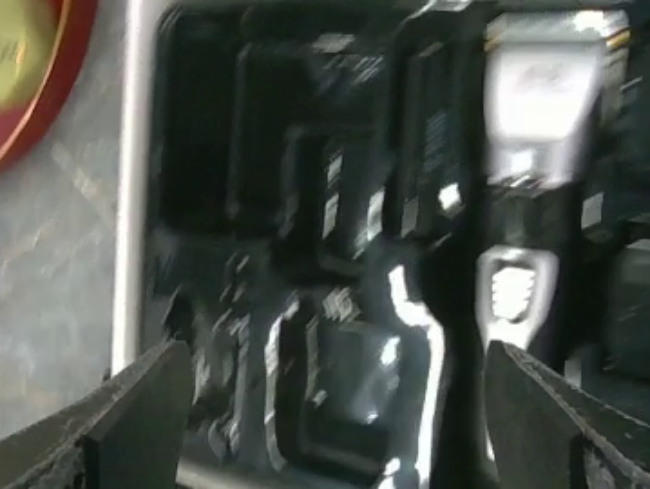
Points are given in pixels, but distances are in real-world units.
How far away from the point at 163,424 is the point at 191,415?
0.187m

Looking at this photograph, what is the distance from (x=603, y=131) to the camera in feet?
0.728

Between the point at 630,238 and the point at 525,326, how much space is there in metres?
0.045

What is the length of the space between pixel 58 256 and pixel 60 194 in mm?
36

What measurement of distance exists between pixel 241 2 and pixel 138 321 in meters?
0.143

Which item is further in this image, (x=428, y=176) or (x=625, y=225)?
(x=428, y=176)

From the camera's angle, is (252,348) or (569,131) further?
(252,348)

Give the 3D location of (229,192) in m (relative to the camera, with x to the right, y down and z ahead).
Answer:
(-0.042, -0.022, 0.311)

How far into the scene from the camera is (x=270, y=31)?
0.296m

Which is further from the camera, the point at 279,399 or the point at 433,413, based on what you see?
the point at 279,399

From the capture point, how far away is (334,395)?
0.280 m

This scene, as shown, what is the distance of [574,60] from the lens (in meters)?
0.229

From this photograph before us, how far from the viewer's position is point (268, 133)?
305mm

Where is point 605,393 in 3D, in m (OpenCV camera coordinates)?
(0.090, 0.048, 0.223)

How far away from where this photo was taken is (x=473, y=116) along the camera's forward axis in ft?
0.798

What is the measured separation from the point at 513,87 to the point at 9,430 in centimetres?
38.4

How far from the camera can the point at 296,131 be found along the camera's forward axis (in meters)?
0.295

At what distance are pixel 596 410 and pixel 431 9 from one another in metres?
0.179

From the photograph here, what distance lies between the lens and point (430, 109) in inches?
9.80

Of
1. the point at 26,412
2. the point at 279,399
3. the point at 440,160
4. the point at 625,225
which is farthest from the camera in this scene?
the point at 26,412

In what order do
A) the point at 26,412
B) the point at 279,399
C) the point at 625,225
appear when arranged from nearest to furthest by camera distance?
the point at 625,225, the point at 279,399, the point at 26,412

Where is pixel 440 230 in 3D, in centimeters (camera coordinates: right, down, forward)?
(4.1, -0.5, 25.1)

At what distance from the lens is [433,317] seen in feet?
0.827
